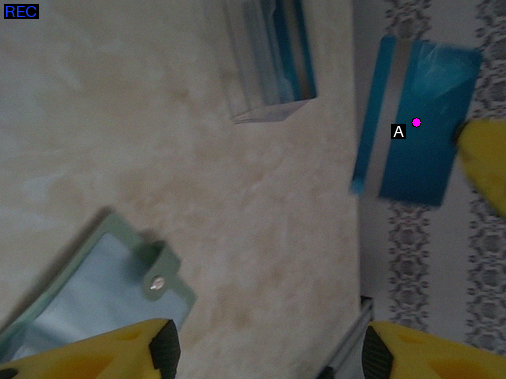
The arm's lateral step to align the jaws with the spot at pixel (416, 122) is 0.08 m to the right.
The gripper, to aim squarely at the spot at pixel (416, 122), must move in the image up.
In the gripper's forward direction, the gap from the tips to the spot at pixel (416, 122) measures 0.12 m.
